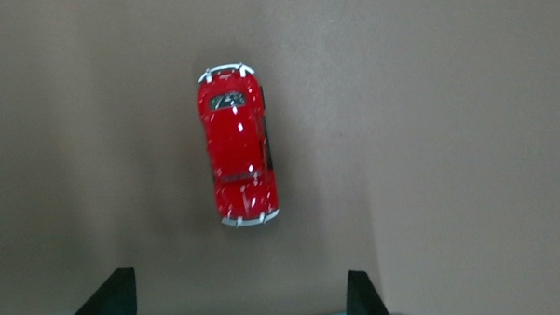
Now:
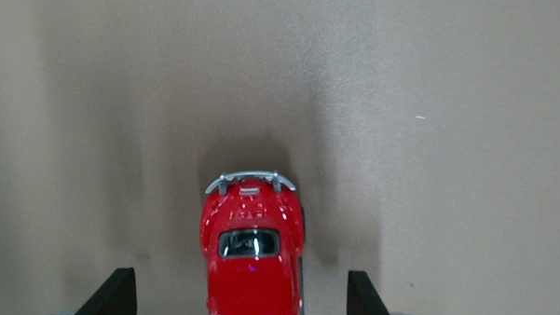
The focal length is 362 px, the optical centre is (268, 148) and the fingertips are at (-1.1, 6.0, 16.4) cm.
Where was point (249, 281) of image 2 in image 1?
[231, 122]
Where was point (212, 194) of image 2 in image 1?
[203, 81]
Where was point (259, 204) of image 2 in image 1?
[232, 81]
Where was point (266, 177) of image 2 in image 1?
[235, 68]
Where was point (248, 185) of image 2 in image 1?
[224, 73]
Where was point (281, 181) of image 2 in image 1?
[245, 68]
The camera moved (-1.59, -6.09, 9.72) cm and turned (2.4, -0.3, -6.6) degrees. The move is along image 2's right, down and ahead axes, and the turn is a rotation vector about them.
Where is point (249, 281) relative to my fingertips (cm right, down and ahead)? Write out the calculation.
Match in image 1: (231, 122)
Lens distortion: small
Without the rotation = (231, 122) rotated by (-2.4, 0.3, 6.6) degrees = (235, 133)
Parallax in y = 133 - 281 = -148 px
Pixels from centre = 133 - 148 = -15 px
Depth = (focal length * move down - pixels from centre * move ahead) / parallax = (362 * (-6.09) - (-15) * 9.72) / (-148) = (-2204.58 - (-145.8)) / (-148) = -2058.78 / (-148) = 13.9 cm
Right of the camera = (x - centre x) * depth / focal length = (249 - 268) * 13.9 / 362 = -0.7 cm
Down from the camera = (y - centre y) * depth / focal length = (281 - 148) * 13.9 / 362 = 5.1 cm
Offset = (right, down, depth) - fingertips = (-0.7, 5.1, 13.9) - (-1.1, 6.0, 16.4) = (0.4, -0.9, -2.5) cm
Is that point where the fingertips would close? maybe
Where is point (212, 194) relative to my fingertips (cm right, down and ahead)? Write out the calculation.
Match in image 1: (203, 81)
Lens distortion: small
Without the rotation = (203, 81) rotated by (-2.4, 0.3, 6.6) degrees = (213, 90)
Parallax in y = 90 - 194 = -104 px
Pixels from centre = 90 - 148 = -58 px
Depth = (focal length * move down - pixels from centre * move ahead) / parallax = (362 * (-6.09) - (-58) * 9.72) / (-104) = (-2204.58 - (-563.76)) / (-104) = -1640.82 / (-104) = 15.8 cm
Right of the camera = (x - centre x) * depth / focal length = (212 - 268) * 15.8 / 362 = -2.4 cm
Down from the camera = (y - centre y) * depth / focal length = (194 - 148) * 15.8 / 362 = 2.0 cm
Offset = (right, down, depth) - fingertips = (-2.4, 2.0, 15.8) - (-1.1, 6.0, 16.4) = (-1.3, -4.0, -0.6) cm
Is that point where the fingertips would close? no
